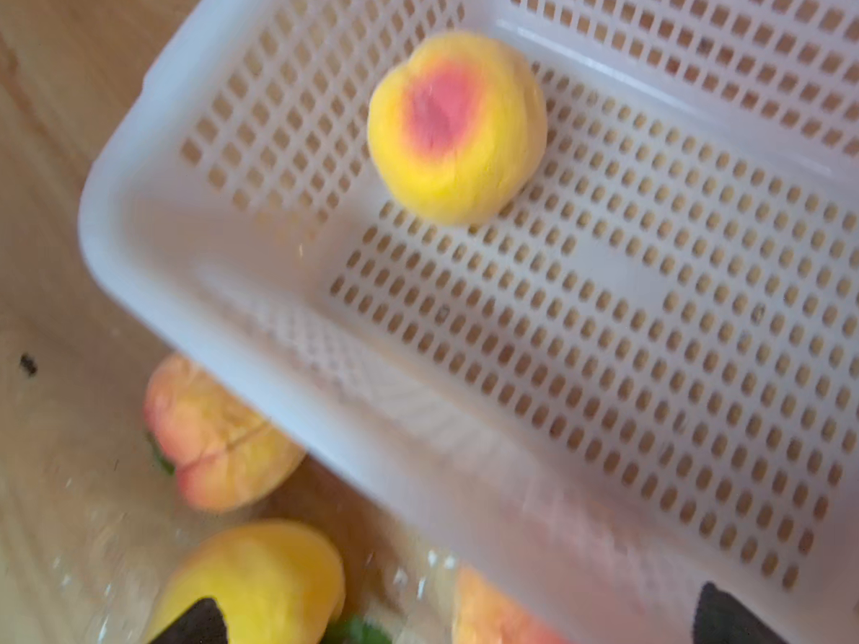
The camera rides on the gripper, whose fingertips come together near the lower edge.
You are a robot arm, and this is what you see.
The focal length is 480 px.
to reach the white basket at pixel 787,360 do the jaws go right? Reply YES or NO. YES
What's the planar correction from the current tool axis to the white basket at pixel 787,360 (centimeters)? right 15.5 centimeters; down 2.2 centimeters
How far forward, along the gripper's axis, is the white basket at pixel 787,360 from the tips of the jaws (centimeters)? 14.4 centimeters
